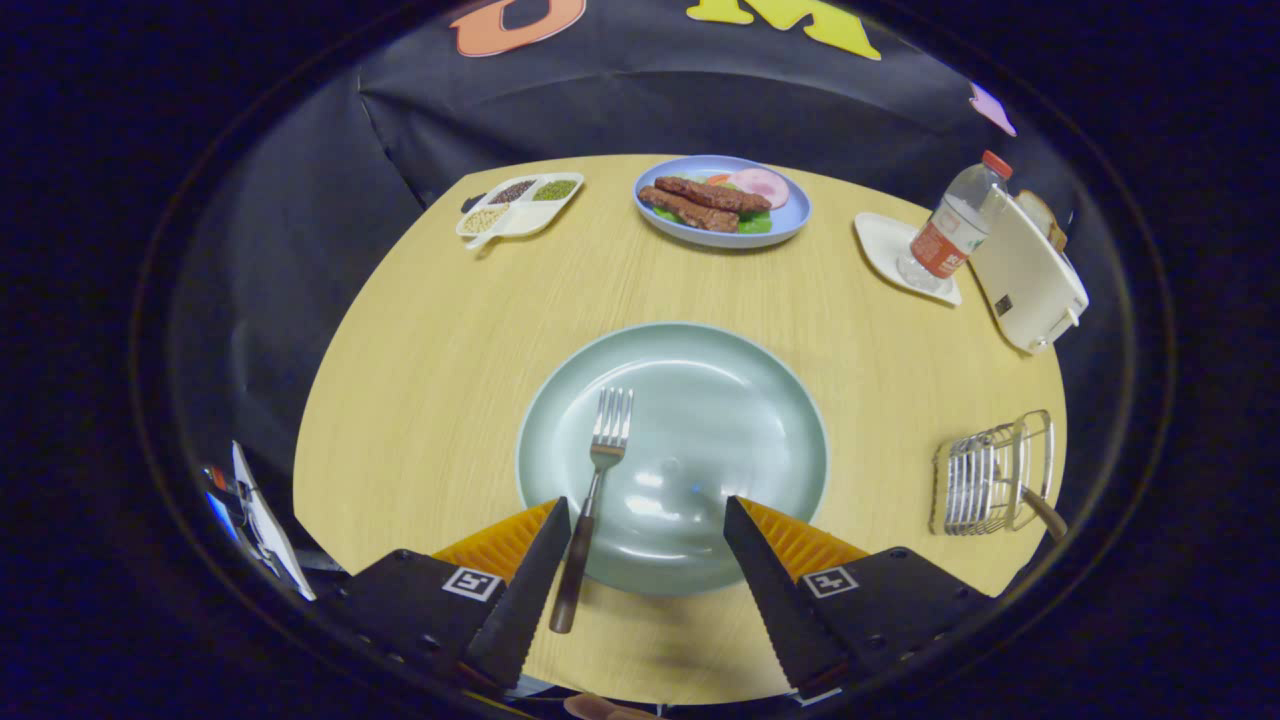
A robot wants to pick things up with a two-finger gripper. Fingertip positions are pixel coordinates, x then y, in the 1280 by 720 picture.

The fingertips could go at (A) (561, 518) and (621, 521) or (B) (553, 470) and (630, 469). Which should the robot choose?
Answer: A

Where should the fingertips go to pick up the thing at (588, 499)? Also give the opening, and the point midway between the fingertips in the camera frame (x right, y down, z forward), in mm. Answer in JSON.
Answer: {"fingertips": [[567, 502], [614, 505]], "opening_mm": 32, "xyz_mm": [-39, 103, 194]}

